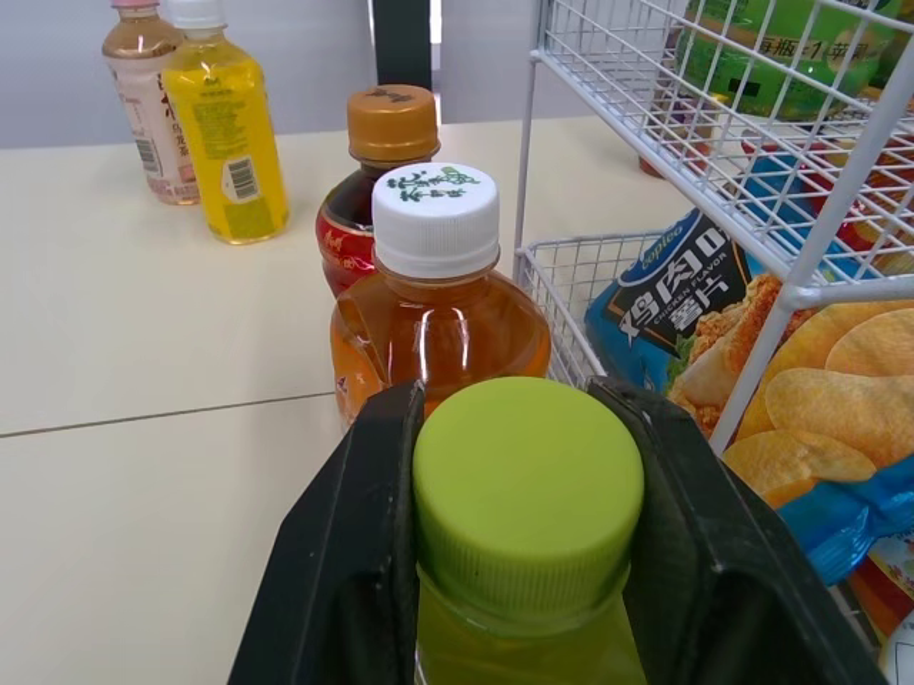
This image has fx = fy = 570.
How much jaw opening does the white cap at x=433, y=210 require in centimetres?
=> ~2.9 cm.
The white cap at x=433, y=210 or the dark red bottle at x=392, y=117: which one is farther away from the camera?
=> The dark red bottle.
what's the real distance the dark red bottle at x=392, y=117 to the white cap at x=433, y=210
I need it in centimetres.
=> ~7.9 cm.
